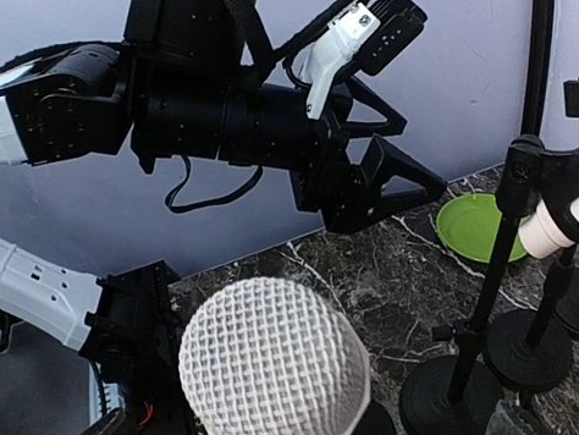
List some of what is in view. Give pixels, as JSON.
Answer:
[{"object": "pale pink mesh-headed microphone", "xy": [274, 372]}]

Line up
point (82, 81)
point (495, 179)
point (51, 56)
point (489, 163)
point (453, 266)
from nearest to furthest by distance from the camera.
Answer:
point (82, 81), point (51, 56), point (453, 266), point (495, 179), point (489, 163)

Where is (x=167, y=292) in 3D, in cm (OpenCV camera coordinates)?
(-17.5, 10.7, 57.9)

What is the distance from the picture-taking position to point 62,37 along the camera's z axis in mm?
411

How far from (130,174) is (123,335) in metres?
0.258

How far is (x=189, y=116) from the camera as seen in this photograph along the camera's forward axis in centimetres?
23.9

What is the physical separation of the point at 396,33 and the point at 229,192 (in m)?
0.417

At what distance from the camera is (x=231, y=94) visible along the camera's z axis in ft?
0.803

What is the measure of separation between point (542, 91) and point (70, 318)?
2.687ft

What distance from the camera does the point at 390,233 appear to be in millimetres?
599

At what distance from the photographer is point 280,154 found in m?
0.263

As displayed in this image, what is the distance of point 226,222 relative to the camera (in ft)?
2.092

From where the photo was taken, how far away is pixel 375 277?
538 millimetres

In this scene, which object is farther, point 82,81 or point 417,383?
point 417,383

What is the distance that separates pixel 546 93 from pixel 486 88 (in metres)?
0.143

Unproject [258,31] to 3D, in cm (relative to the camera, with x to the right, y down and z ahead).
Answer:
(-1.8, -10.3, 21.7)

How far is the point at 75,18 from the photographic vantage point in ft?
1.329

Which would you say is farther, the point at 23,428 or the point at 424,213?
the point at 424,213
